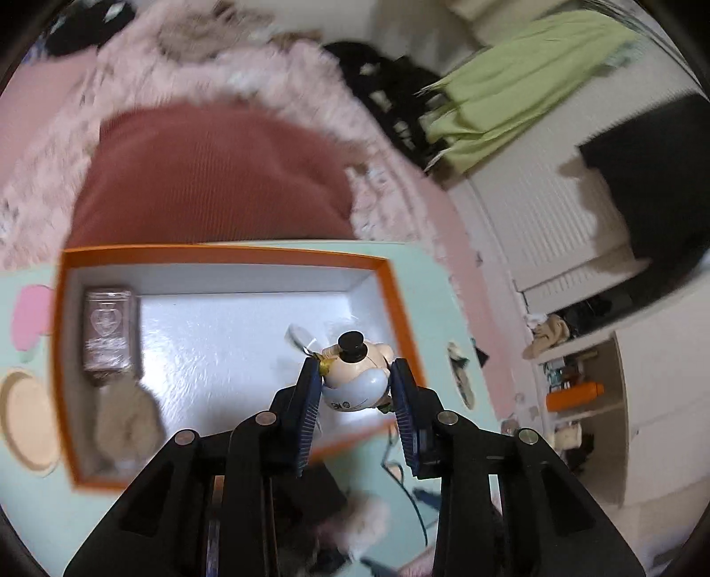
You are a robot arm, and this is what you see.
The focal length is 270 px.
**Can you see whether the small pale figurine @ <355, 382> or the open orange box @ <221, 255> is farther from the camera? Reply in plain English.**
I think the open orange box.

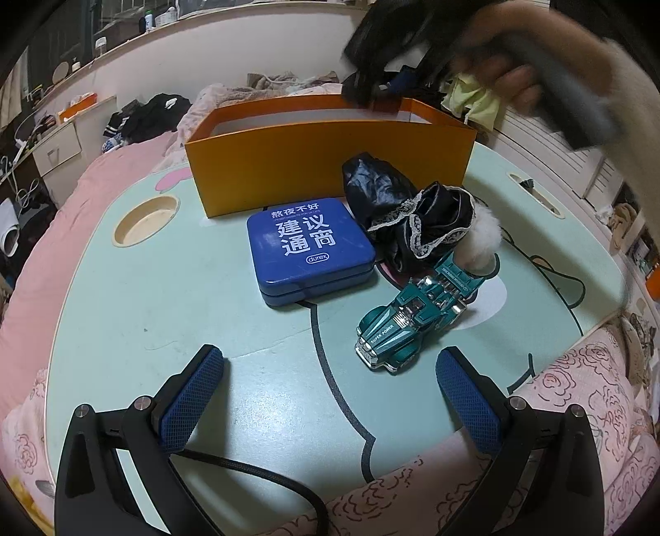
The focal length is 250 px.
**Can you see whether the orange box @ <330, 164> or the mint table @ <164, 330> is farther from the camera? Reply in plain English.**
I think the orange box.

